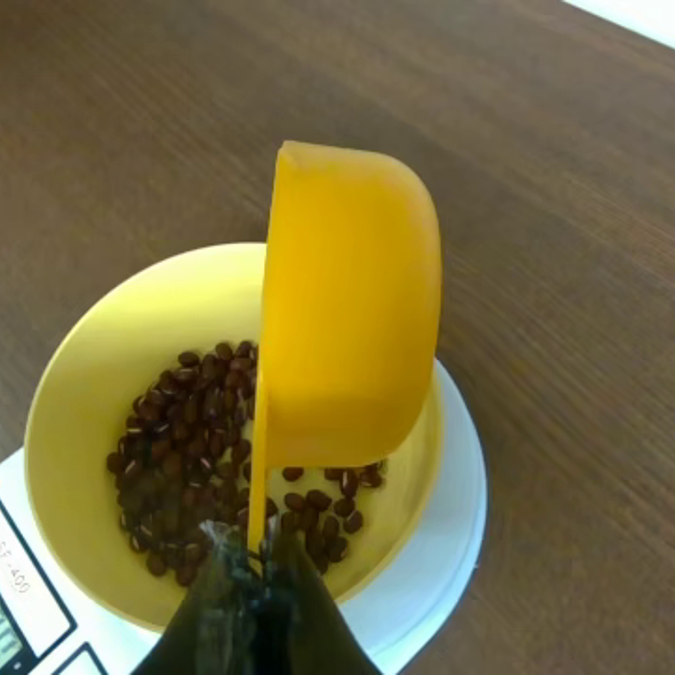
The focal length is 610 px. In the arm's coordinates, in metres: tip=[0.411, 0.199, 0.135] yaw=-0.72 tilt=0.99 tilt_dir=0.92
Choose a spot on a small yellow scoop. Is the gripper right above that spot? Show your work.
Small yellow scoop: at (351, 302)
Spot straight below the gripper: (308, 645)
Gap right in the image ≈ 0.016 m
Gap up in the image ≈ 0.044 m
Image right, in the arm's axes = (cos(yaw), sin(yaw)) = (cos(-0.72), sin(-0.72)) = (0.752, -0.659)
Image up, in the arm's axes = (-sin(yaw), cos(yaw)) = (0.659, 0.752)
Move = gap right × image right + gap up × image up = 0.016 × (0.752, -0.659) + 0.044 × (0.659, 0.752) = (0.041, 0.023) m
New position = tip + move = (0.411, 0.199) + (0.041, 0.023) = (0.452, 0.222) m
Distance to move = √(0.041² + 0.023²) = 0.047 m
Lined up (within 0.02 m)? 0.047 ≥ 0.02, so no
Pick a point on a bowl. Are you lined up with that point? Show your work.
Bowl: at (75, 402)
Spot straight below the gripper: (308, 645)
Gap right in the image ≈ -0.070 m
Gap up in the image ≈ 0.064 m
Image right, in the arm's axes = (cos(yaw), sin(yaw)) = (cos(-0.72), sin(-0.72)) = (0.752, -0.659)
Image up, in the arm's axes = (-sin(yaw), cos(yaw)) = (0.659, 0.752)
Move = gap right × image right + gap up × image up = -0.070 × (0.752, -0.659) + 0.064 × (0.659, 0.752) = (-0.010, 0.094) m
New position = tip + move = (0.411, 0.199) + (-0.010, 0.094) = (0.401, 0.293) m
Distance to move = √((-0.010)² + 0.094²) = 0.095 m
Lined up (within 0.02 m)? 0.095 ≥ 0.02, so no
